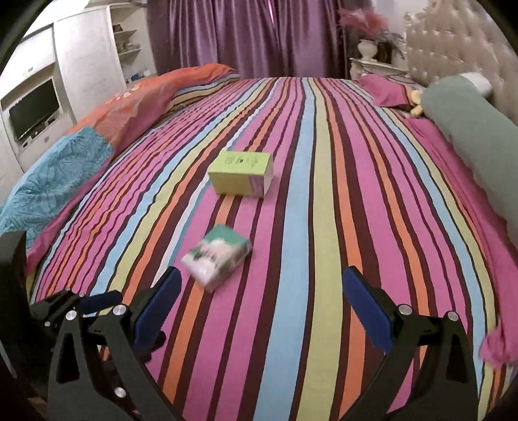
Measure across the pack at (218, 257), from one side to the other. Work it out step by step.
Physical size: about 5.3 cm
Edge pixels: (200, 240), (233, 271)
Size in pixels = sqrt((233 - 200)^2 + (271 - 240)^2) = 45 px
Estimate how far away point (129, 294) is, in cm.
20.3
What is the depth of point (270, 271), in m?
0.22
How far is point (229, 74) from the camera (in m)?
1.07
